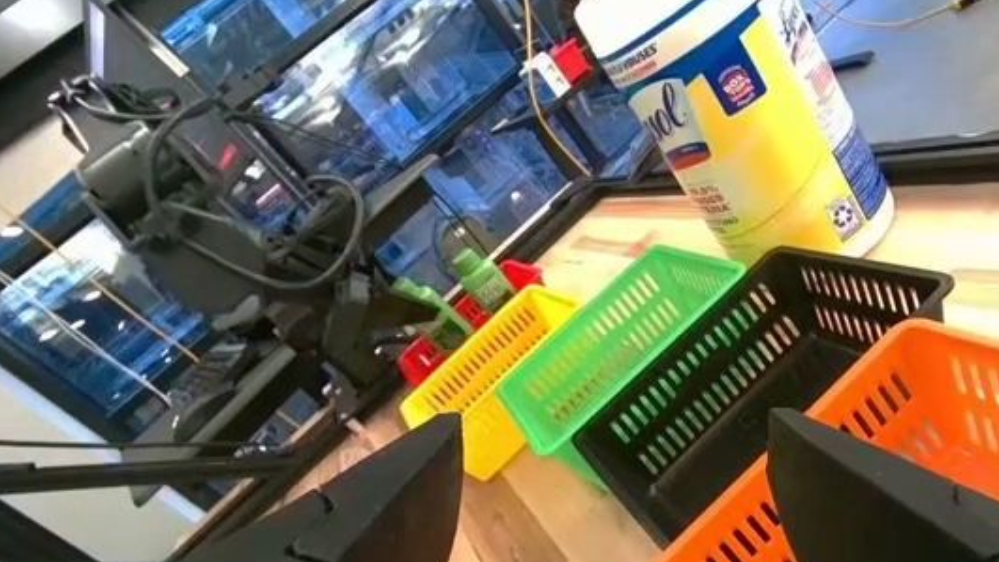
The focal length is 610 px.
Q: Advance the TCP 90 centimeters along its approach direction: would it remain short of the yellow tray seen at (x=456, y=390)?
(a) Yes
(b) No
A: b
Q: which way to nudge the arm for the yellow tray, left or right
(a) right
(b) left
A: b
